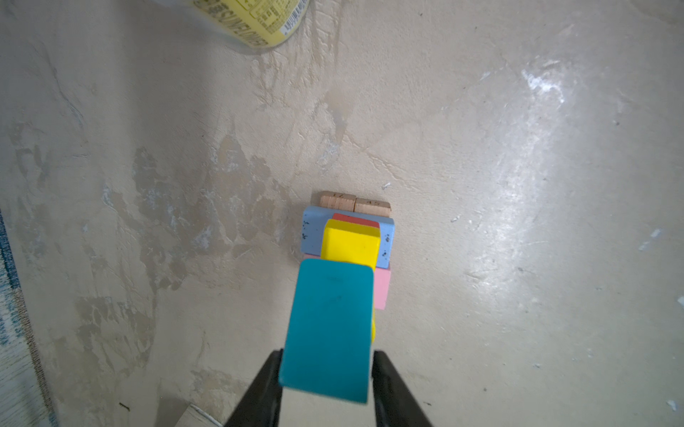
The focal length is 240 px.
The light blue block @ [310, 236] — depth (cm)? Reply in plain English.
Looking through the camera, the light blue block @ [310, 236] is about 16.3 centimetres away.
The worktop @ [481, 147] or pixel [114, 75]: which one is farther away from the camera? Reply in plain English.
Between the worktop @ [481, 147] and pixel [114, 75], the more distant from the lens is pixel [114, 75].
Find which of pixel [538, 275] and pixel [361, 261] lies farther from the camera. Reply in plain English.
Between pixel [361, 261] and pixel [538, 275], the one that lies farther from the camera is pixel [538, 275].
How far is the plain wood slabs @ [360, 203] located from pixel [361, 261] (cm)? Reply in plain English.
The plain wood slabs @ [360, 203] and pixel [361, 261] are 4.9 centimetres apart.
